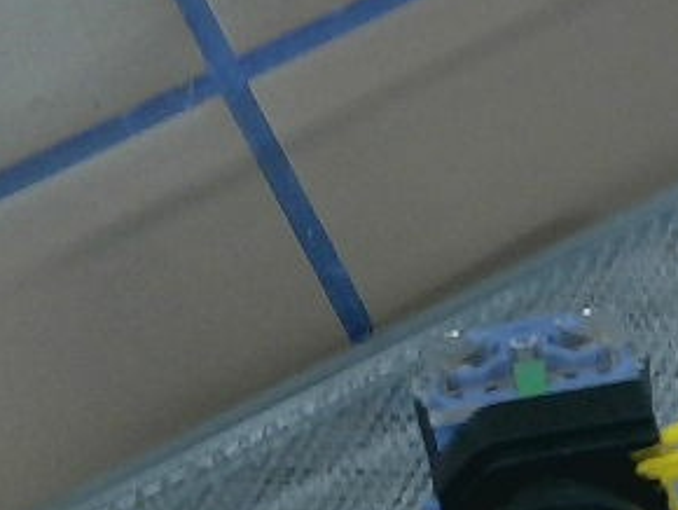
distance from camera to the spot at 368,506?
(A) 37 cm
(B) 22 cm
(A) 37 cm
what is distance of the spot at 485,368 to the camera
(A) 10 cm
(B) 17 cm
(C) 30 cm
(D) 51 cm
(B) 17 cm
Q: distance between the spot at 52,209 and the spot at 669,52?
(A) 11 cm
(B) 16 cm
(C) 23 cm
(C) 23 cm
